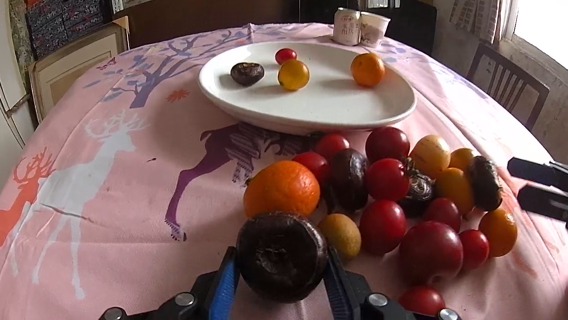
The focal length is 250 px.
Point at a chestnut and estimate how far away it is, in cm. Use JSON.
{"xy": [281, 255], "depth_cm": 10.5}
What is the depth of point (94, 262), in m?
0.13
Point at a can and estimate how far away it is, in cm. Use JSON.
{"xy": [346, 26], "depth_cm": 45.3}
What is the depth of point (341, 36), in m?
0.48
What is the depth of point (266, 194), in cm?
12.7
